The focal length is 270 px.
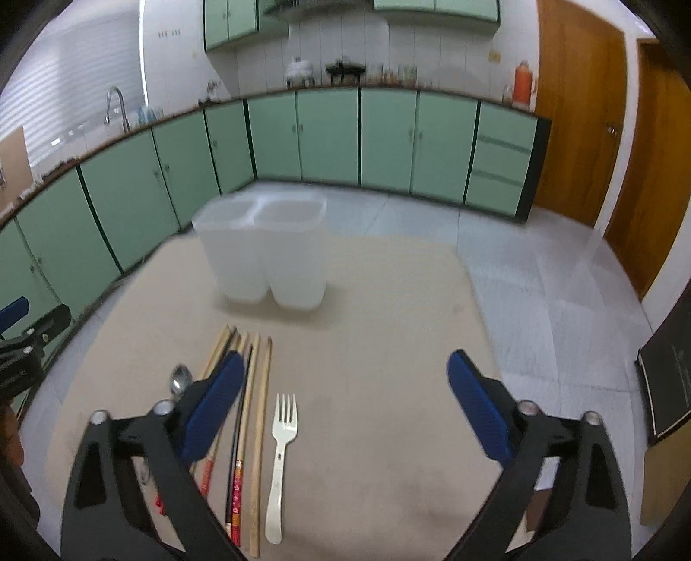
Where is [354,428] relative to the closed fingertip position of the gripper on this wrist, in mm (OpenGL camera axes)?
(5, -100, -92)

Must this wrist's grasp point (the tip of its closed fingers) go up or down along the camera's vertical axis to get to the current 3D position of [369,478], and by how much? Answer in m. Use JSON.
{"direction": "down", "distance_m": 0.134}

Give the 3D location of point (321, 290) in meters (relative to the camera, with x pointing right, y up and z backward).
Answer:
(-0.033, -0.010, -0.333)

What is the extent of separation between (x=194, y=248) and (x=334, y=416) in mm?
403

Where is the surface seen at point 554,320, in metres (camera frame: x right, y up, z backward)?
(0.930, -0.170, -0.914)

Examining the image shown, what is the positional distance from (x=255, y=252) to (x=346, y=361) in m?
0.15

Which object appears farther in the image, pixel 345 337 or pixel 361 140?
pixel 361 140

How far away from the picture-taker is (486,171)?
1374 mm

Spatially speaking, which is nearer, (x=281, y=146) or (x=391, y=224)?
(x=391, y=224)

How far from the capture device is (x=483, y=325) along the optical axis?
0.30 metres

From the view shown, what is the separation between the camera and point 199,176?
1.47 metres

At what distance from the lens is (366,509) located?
0.16m

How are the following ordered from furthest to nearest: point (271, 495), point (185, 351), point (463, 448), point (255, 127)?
point (255, 127)
point (185, 351)
point (463, 448)
point (271, 495)

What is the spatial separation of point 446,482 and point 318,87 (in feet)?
6.30

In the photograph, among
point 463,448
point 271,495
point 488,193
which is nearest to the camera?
point 271,495

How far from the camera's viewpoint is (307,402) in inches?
9.50

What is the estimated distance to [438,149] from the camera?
1.41 metres

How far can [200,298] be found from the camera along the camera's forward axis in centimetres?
34.8

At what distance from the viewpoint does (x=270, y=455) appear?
0.20 meters

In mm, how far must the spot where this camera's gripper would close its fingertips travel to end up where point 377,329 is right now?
183

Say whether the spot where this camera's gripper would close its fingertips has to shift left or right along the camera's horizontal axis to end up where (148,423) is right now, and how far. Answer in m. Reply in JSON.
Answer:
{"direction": "left", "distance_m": 0.060}

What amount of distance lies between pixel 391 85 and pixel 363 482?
1.74 meters

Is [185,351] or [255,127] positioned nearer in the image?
[185,351]

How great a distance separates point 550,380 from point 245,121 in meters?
2.46

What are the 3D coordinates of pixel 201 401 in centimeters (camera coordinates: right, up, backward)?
(-4.7, -3.9, -7.0)

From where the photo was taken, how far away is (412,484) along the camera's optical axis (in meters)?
0.18

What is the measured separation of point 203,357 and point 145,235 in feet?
4.64
